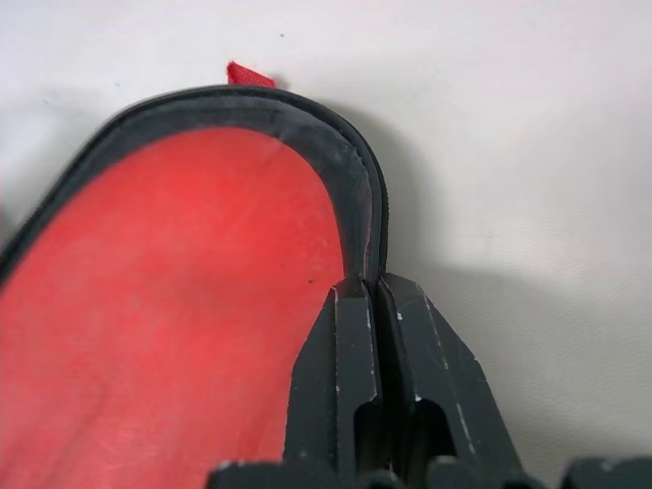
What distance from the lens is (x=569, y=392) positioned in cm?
8.8

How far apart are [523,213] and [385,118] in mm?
60

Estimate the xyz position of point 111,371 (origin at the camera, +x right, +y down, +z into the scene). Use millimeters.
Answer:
(-66, 40, 125)

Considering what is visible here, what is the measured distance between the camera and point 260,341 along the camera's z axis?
0.109m

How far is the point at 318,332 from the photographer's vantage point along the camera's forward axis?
73 millimetres

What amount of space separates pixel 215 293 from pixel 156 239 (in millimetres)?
37

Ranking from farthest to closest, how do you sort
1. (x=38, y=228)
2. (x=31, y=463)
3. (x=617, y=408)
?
(x=38, y=228) > (x=31, y=463) > (x=617, y=408)

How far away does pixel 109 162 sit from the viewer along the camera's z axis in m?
0.169

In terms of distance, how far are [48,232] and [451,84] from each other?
171 mm

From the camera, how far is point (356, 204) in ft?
0.368

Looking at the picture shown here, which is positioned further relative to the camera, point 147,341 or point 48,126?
point 48,126

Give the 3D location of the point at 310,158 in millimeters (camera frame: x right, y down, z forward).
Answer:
(-3, -27, 127)

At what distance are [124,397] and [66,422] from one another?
23mm

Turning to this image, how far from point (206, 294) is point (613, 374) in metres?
0.107

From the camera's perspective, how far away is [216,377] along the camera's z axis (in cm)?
11.0

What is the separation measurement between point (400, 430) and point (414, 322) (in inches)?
0.70

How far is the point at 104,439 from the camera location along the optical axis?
0.380ft

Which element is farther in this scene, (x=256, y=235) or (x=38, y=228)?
(x=38, y=228)

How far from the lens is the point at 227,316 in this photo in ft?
0.384

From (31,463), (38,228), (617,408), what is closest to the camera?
(617,408)

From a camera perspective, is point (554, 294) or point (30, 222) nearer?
point (554, 294)

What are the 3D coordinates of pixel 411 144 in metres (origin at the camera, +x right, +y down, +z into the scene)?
(0.030, -0.034, 0.135)

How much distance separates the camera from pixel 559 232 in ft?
0.337
